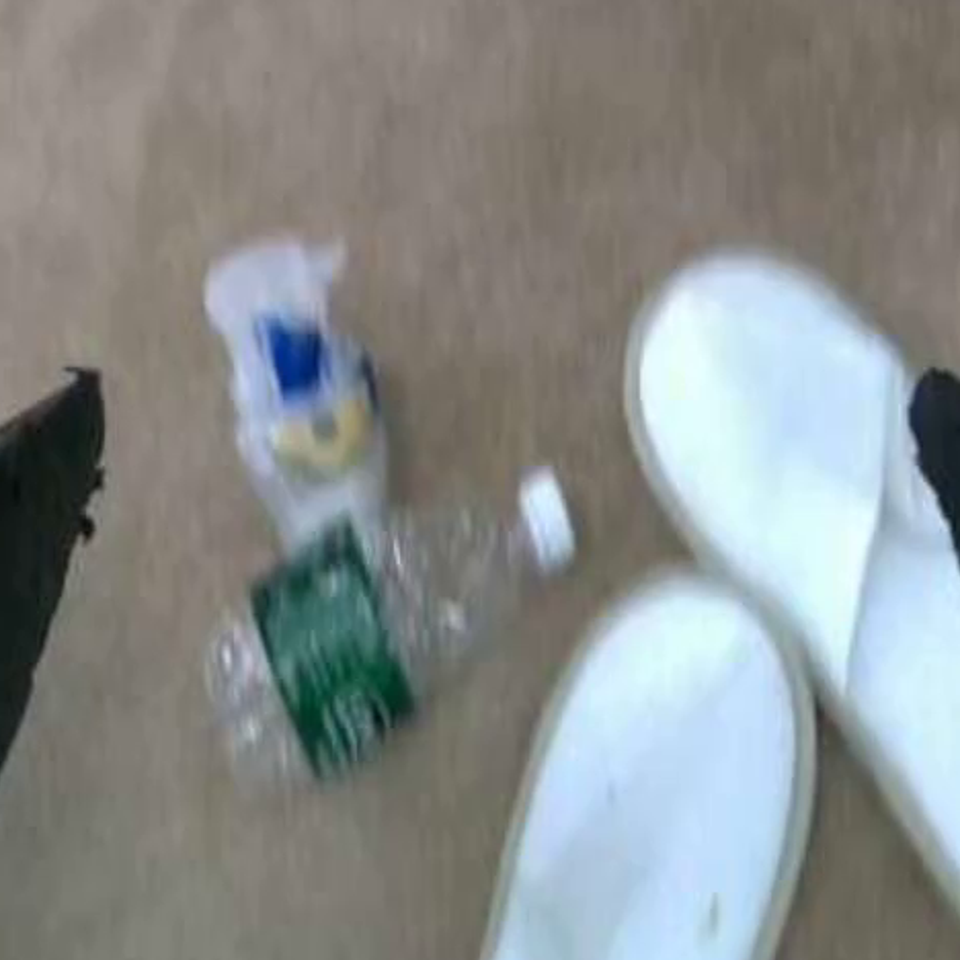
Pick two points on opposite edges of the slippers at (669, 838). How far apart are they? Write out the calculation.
Real size ≈ 10.5 cm
Opposite edges: (518, 803), (797, 869)
Apparent size = √((797 − 518)² + (869 − 803)²) = 287 px
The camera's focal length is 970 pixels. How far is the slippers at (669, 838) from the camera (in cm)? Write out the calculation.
Depth = focal length × real size ÷ apparent size = 970 × 10.5 ÷ 287 = 35.5 cm
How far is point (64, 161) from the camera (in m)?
0.71
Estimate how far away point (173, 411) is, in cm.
57.2
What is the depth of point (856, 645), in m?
0.36
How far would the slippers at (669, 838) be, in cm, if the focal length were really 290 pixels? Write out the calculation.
Depth = focal length × real size ÷ apparent size = 290 × 10.5 ÷ 287 = 10.6 cm
